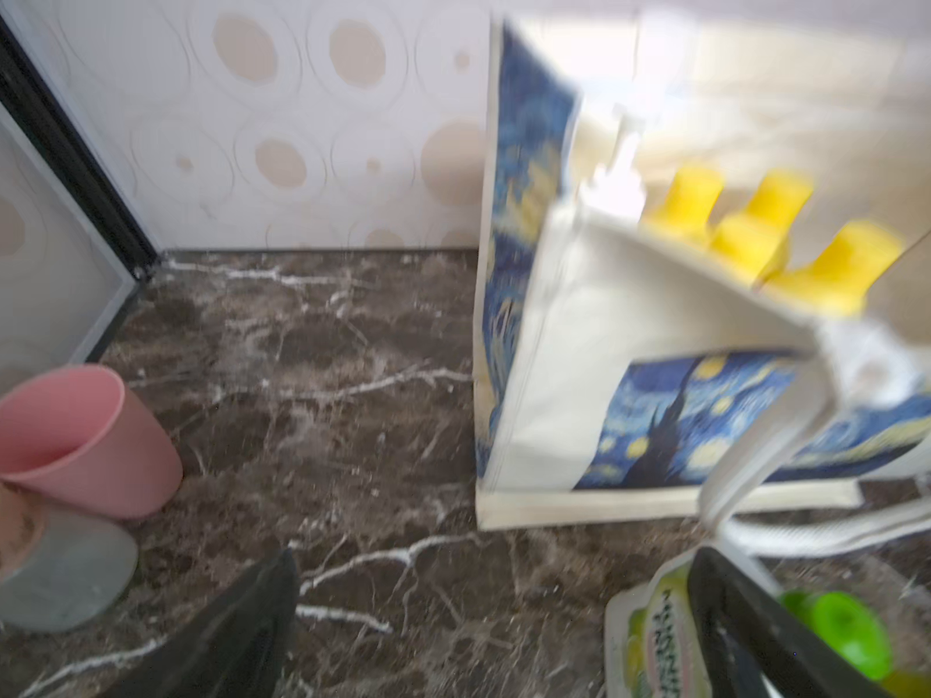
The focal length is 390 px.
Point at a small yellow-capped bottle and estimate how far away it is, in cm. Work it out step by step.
Pixel: (832, 284)
Endpoints: (823, 251), (864, 308)
Apparent size = √((864 − 823)² + (308 − 251)²) = 70 px
True size ≈ 3.8 cm
Distance from the camera = focal length × true size / apparent size = 390 × 3.8 / 70 = 21.2 cm
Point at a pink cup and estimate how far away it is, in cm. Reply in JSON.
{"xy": [68, 437], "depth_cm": 28.4}
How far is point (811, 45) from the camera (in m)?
0.23
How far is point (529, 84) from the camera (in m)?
0.16
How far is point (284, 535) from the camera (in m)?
0.31
